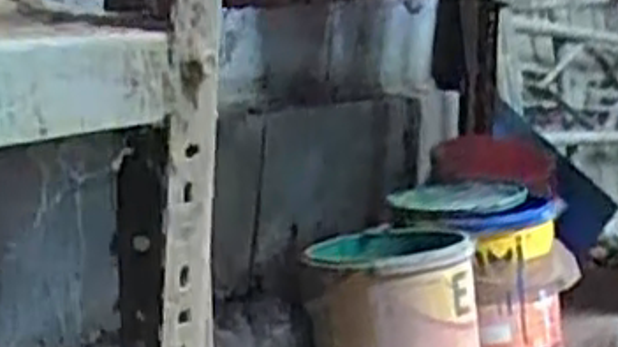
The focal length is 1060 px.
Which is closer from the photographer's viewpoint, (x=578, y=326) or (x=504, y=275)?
(x=504, y=275)

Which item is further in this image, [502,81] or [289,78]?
[502,81]

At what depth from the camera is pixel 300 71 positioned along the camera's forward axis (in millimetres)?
1591

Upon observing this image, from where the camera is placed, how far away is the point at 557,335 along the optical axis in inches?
53.18

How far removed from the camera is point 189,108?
440 mm

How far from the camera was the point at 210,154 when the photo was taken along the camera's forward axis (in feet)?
1.513

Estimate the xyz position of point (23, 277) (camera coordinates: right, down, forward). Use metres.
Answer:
(-0.270, 0.098, 0.992)

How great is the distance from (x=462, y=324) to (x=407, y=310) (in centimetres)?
7.4

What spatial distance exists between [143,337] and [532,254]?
2.845 feet

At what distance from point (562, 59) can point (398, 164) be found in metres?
0.657

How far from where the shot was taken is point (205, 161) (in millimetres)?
459

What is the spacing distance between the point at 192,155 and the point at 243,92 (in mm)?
1008

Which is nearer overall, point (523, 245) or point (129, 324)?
point (129, 324)

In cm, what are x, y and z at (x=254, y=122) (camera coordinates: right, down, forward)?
(-7.7, -7.2, 149.6)

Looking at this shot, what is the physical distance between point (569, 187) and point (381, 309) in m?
0.943

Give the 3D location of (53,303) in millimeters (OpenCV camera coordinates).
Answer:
(-256, 131, 1053)

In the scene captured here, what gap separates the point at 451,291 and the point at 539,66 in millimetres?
1206

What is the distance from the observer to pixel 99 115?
0.403m

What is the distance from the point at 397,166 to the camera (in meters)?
1.845

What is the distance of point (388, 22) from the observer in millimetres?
1850

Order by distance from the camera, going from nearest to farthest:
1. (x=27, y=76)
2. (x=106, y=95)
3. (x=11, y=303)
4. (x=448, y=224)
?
(x=27, y=76) → (x=106, y=95) → (x=11, y=303) → (x=448, y=224)

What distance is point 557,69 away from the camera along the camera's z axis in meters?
2.297

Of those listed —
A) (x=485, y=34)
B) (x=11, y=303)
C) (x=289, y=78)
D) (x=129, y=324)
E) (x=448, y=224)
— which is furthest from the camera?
(x=485, y=34)
